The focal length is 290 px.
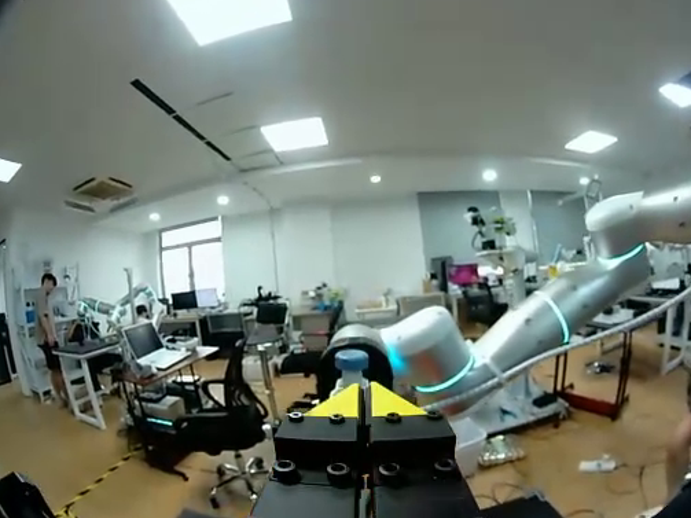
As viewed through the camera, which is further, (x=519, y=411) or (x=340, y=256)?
(x=340, y=256)

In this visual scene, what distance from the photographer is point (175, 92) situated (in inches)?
64.93

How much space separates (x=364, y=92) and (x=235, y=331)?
408.7cm

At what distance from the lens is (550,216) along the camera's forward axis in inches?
193.83

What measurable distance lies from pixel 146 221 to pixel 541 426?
606.3cm

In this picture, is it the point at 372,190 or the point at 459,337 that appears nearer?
the point at 459,337

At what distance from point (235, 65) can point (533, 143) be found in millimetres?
3535

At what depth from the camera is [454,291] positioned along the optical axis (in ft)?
14.837

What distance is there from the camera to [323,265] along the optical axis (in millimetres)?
4813

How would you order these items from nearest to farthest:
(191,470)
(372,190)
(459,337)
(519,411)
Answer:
1. (459,337)
2. (191,470)
3. (519,411)
4. (372,190)

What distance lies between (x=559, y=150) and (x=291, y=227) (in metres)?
4.419

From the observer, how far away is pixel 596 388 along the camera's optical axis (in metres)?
1.667

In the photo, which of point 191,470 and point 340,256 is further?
point 340,256

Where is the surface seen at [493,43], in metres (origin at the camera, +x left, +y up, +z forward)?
(-0.992, 1.538, 1.422)

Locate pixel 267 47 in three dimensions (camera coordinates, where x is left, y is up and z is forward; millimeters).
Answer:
(523, 1370, 1469)

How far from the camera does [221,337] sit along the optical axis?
4.598 metres

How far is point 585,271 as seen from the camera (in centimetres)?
35.8

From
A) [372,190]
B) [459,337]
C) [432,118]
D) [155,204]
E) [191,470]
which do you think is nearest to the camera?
[459,337]

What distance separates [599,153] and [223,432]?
5.503 m

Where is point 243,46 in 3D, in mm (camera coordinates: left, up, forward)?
(663, 1358, 1405)

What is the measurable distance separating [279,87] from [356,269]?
336.0 centimetres

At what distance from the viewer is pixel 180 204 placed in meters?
3.958

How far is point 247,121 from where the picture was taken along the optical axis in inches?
93.12
